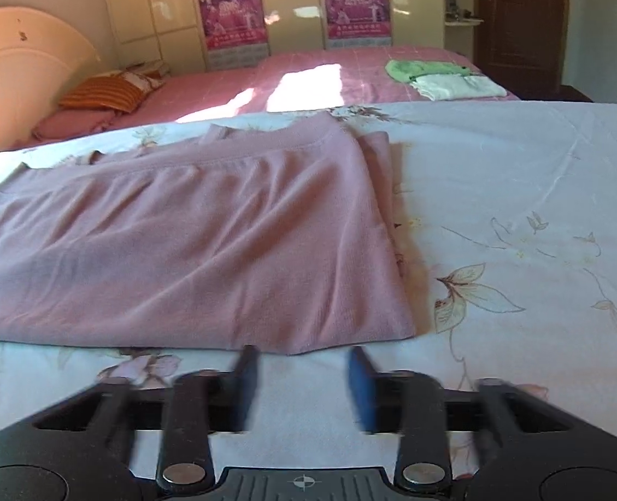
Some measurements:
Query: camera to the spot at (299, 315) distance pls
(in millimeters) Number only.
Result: 233
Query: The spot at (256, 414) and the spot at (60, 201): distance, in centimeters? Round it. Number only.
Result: 31
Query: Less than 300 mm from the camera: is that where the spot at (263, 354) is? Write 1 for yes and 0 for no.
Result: 1
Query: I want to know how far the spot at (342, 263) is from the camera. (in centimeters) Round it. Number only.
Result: 26
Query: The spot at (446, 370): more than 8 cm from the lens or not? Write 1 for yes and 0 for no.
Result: 1
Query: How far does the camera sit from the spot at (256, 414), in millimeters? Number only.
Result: 189
